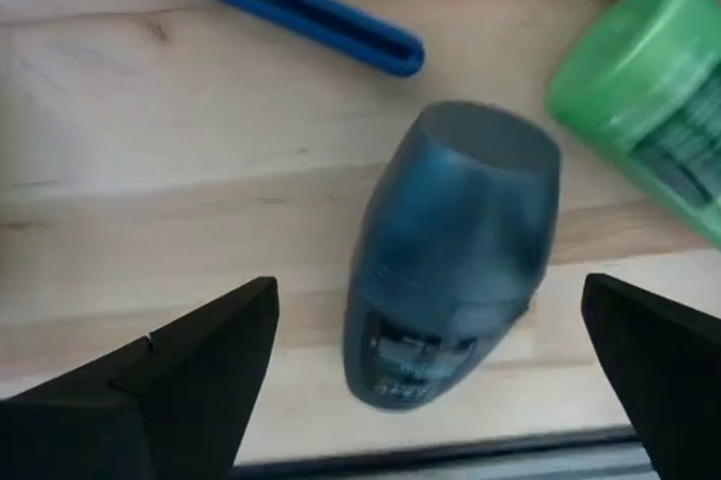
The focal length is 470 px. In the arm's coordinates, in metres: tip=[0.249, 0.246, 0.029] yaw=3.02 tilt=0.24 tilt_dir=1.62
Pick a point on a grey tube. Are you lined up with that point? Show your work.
Grey tube: at (445, 253)
Spot straight below the gripper: (441, 301)
Gap right in the image ≈ 0.000 m
Gap up in the image ≈ 0.017 m
Image right, in the arm's axes = (cos(yaw), sin(yaw)) = (cos(3.02), sin(3.02)) = (-0.993, 0.121)
Image up, in the arm's axes = (-sin(yaw), cos(yaw)) = (-0.121, -0.993)
Move = gap right · image right + gap up · image up = 0.000 · (-0.993, 0.121) + 0.017 · (-0.121, -0.993) = (-0.002, -0.017) m
Target = tip + move = (0.249, 0.246) + (-0.002, -0.017) = (0.247, 0.229) m
Distance to move = √((-0.002)² + (-0.017)²) = 0.017 m
Lined up (within 0.02 m)? 0.017 < 0.02, so yes
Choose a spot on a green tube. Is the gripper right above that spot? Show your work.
Green tube: at (698, 111)
Spot straight below the gripper: (441, 301)
Gap right in the image ≈ 0.054 m
Gap up in the image ≈ 0.041 m
Image right, in the arm's axes = (cos(yaw), sin(yaw)) = (cos(3.02), sin(3.02)) = (-0.993, 0.121)
Image up, in the arm's axes = (-sin(yaw), cos(yaw)) = (-0.121, -0.993)
Move = gap right · image right + gap up · image up = 0.054 · (-0.993, 0.121) + 0.041 · (-0.121, -0.993) = (-0.059, -0.034) m
Target = tip + move = (0.249, 0.246) + (-0.059, -0.034) = (0.190, 0.212) m
Distance to move = √((-0.059)² + (-0.034)²) = 0.068 m
Lined up (within 0.02 m)? 0.068 ≥ 0.02, so no
